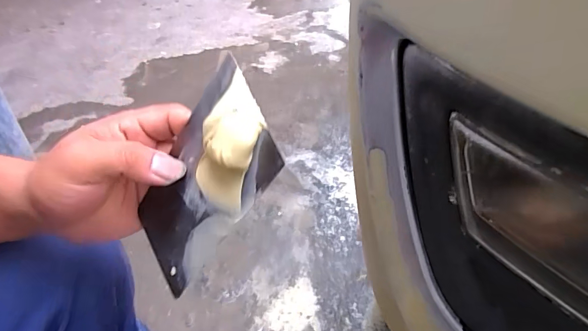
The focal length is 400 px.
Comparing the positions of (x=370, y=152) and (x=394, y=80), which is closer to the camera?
(x=394, y=80)

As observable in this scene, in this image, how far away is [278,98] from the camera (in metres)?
1.340

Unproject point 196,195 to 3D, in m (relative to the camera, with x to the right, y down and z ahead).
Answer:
(-0.058, 0.018, 0.242)

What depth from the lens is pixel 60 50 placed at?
6.626 ft

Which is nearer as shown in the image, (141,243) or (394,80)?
(394,80)

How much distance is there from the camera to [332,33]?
6.337 ft

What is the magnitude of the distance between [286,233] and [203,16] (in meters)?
1.719

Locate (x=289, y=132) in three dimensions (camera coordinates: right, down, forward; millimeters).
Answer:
(-15, -99, 1231)

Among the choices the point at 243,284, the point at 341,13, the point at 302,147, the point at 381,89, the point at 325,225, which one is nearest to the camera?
the point at 381,89

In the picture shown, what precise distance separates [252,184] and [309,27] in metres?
1.922

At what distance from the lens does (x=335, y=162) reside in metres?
1.123

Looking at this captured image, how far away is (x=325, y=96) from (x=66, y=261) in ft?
3.831

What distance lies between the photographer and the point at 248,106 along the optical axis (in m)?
0.210

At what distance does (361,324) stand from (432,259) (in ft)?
1.809

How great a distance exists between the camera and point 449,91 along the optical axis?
18.1 cm

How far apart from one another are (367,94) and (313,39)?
69.39 inches

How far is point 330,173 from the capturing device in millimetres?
1084

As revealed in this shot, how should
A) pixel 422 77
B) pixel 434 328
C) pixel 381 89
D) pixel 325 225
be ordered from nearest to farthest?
pixel 422 77 → pixel 381 89 → pixel 434 328 → pixel 325 225

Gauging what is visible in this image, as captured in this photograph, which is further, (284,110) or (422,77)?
(284,110)

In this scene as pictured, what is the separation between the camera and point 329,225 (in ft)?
3.101

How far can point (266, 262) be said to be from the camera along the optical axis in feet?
2.845

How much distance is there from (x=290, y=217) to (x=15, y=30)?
79.33 inches

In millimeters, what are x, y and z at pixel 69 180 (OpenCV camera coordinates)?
(-125, 8, 226)
